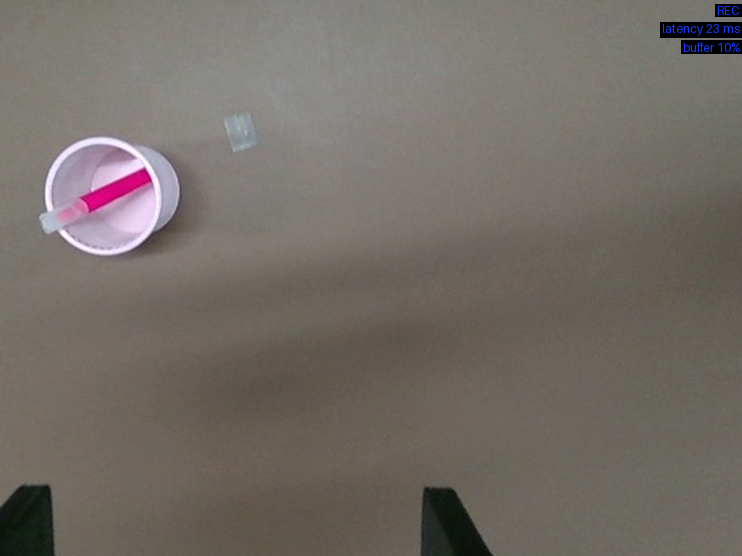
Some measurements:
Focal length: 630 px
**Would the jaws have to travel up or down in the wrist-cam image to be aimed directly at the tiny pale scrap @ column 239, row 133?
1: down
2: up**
2

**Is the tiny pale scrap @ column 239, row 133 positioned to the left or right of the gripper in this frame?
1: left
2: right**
1

